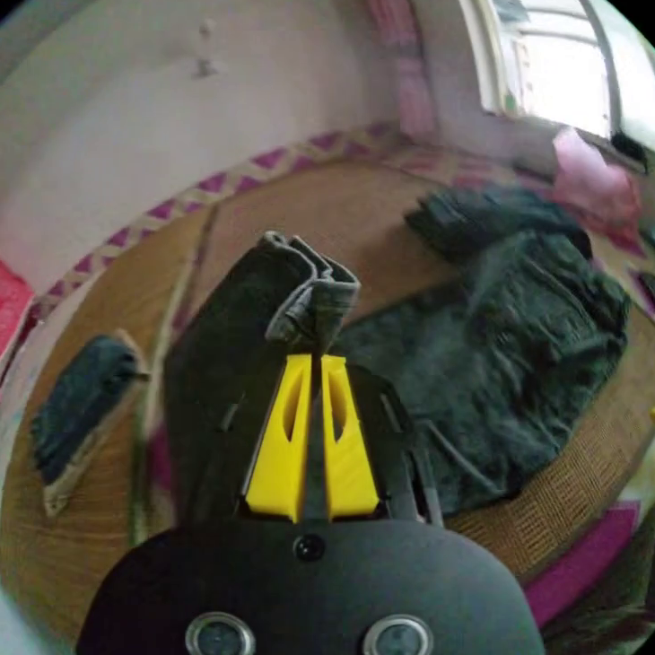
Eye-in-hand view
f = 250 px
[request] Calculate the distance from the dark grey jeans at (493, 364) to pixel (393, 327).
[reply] Somewhere around 17.7cm.
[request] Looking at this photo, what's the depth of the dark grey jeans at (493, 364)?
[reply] Estimated at 34.4cm.
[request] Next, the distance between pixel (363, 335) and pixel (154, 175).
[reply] It's about 197.5cm.
